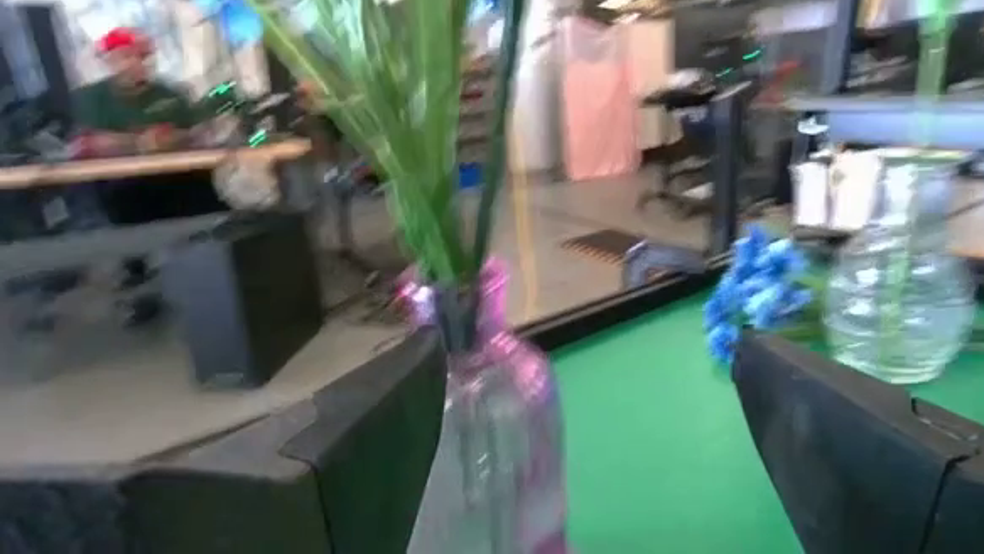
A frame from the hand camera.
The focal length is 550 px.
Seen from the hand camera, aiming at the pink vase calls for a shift down.
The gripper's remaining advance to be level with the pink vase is 1 inch.
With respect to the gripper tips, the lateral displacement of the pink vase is 1 inch to the left.
